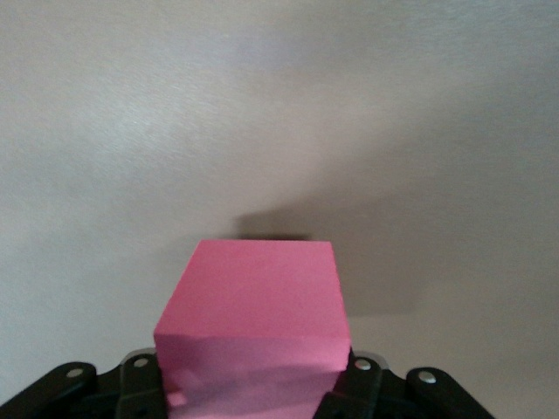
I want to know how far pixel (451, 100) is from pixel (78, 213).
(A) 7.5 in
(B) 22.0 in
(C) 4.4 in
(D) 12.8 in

(A) 7.5 in

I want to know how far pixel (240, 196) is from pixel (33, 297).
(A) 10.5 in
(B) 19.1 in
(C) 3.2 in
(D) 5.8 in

(D) 5.8 in

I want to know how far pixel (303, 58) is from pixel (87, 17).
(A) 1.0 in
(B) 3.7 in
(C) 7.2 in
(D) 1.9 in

(B) 3.7 in

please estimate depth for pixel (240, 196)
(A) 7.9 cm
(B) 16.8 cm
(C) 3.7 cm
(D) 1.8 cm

(B) 16.8 cm

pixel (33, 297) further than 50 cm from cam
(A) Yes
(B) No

(B) No

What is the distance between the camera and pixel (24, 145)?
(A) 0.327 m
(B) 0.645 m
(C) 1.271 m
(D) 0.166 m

(D) 0.166 m

